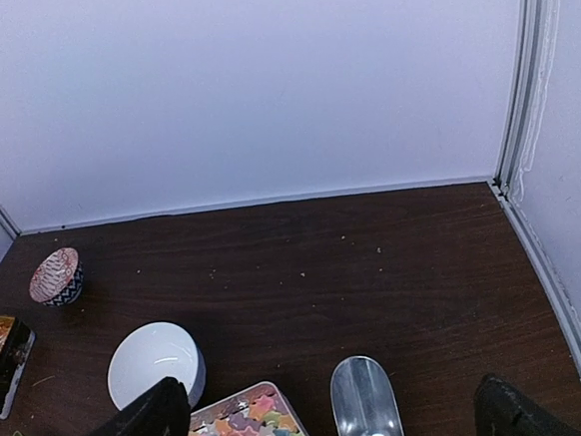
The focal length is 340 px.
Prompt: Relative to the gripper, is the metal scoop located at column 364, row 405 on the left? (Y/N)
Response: N

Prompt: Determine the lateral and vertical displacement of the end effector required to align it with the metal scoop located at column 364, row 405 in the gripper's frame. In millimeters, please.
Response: 35 millimeters right and 179 millimeters down

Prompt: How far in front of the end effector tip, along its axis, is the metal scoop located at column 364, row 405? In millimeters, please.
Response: 122 millimeters

